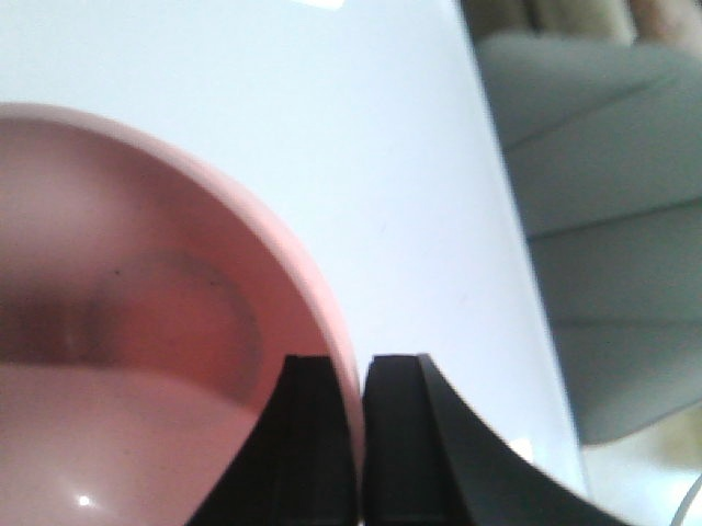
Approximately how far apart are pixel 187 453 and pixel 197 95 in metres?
0.343

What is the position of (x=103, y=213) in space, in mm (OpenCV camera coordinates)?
(-72, -11, 155)

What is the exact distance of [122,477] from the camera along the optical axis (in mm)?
162

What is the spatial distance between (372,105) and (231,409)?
42.3 cm

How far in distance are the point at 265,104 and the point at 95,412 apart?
0.355 meters

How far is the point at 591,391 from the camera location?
1.915ft

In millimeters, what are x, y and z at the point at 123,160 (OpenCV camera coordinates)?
(-62, -24, 144)

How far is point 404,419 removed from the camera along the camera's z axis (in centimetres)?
9.4

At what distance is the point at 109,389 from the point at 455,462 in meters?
0.133

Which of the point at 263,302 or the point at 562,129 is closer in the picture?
the point at 263,302

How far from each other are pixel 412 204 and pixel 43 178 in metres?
0.409

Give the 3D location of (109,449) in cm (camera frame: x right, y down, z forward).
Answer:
(-7.5, 6.1, 16.5)

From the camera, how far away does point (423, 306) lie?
0.492m

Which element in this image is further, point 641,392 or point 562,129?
point 562,129

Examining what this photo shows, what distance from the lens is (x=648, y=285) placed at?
23.31 inches

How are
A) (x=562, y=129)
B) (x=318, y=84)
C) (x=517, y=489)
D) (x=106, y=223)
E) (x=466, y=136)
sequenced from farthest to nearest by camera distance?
1. (x=562, y=129)
2. (x=466, y=136)
3. (x=318, y=84)
4. (x=106, y=223)
5. (x=517, y=489)

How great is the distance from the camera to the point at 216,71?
460 millimetres

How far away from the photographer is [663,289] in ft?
1.898

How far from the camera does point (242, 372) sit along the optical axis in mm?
173

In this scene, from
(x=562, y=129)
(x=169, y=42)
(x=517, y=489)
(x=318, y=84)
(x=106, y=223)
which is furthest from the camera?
(x=562, y=129)

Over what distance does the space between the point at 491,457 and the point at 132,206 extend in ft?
0.400

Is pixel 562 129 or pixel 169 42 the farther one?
pixel 562 129

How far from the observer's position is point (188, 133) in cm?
42.5
